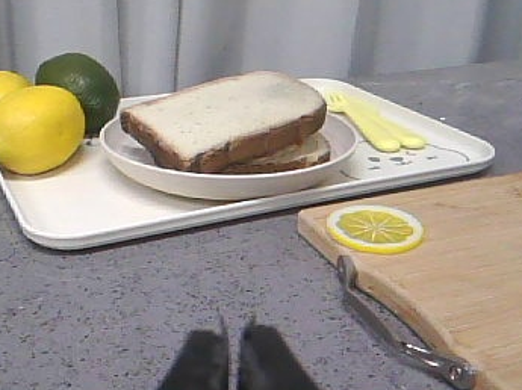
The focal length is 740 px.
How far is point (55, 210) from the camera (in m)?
0.51
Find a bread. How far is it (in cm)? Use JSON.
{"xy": [206, 127], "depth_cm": 53.8}
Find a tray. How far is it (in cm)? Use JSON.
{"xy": [82, 206], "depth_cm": 52.1}
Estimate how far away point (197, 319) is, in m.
0.39
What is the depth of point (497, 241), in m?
0.46
